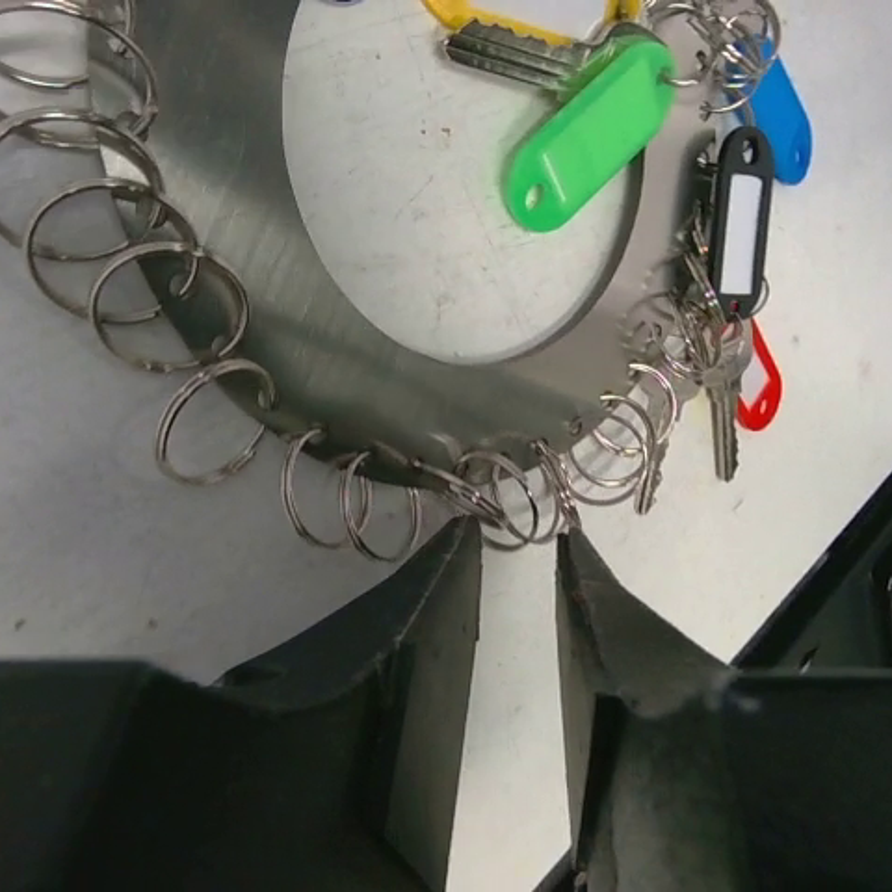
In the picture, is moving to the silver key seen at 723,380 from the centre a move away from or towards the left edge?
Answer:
Away from
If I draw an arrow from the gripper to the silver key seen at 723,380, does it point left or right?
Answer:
Right
